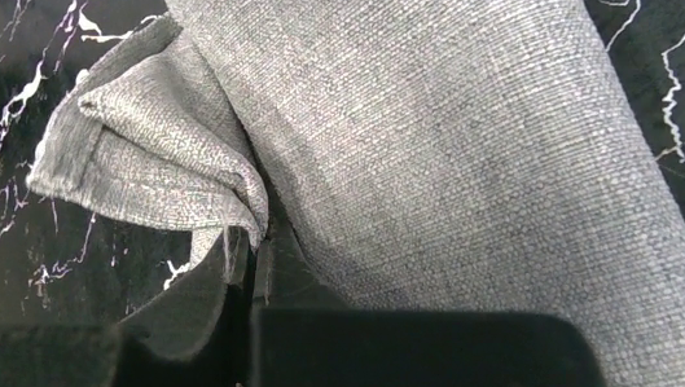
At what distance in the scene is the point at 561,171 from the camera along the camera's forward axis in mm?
105

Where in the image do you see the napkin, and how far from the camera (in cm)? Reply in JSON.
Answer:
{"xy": [462, 105], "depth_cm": 11.3}

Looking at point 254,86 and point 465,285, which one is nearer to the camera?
point 465,285

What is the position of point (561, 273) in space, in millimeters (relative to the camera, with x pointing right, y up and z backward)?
(39, -14, -106)

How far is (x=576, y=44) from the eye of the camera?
0.105 meters

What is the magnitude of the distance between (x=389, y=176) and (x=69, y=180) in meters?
0.075

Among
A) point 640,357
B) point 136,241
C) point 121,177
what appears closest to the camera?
point 640,357

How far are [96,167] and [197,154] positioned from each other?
0.027 meters

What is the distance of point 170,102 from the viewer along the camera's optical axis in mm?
132

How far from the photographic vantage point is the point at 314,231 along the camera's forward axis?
13.5 centimetres

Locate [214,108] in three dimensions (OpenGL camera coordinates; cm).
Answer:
(-3.3, 2.2, -14.3)

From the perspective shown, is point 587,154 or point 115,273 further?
point 115,273

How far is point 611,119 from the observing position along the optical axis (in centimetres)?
10.3

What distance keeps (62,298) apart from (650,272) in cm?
20.7

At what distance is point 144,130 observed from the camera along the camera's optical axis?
0.414ft

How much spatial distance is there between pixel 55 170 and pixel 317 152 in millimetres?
63

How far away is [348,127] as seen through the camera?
12.7 cm

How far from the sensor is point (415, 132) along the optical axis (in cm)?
11.9
